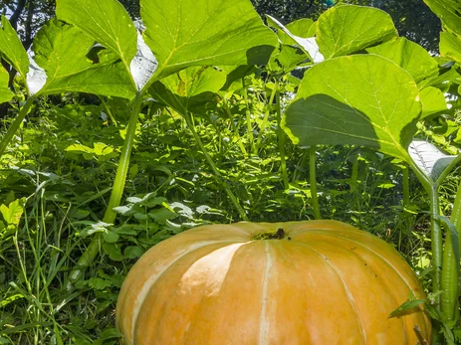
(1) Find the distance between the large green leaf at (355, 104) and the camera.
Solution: Approx. 4.2 feet.
